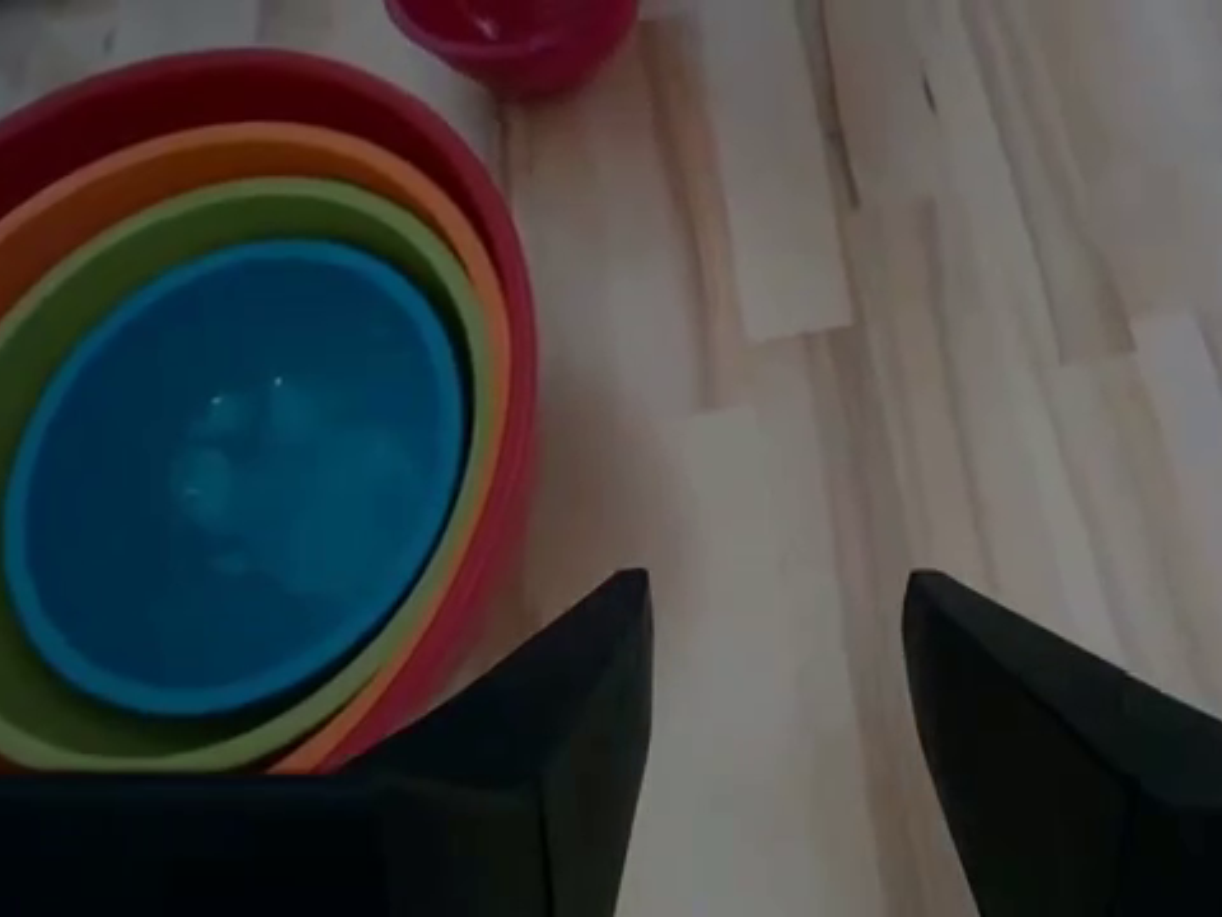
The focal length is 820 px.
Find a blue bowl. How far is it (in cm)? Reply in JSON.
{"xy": [238, 472], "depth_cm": 29.7}
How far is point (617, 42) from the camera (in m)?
0.336
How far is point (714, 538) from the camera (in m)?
0.300
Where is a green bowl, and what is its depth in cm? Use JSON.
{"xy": [44, 727], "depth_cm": 23.4}
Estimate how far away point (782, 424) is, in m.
0.311
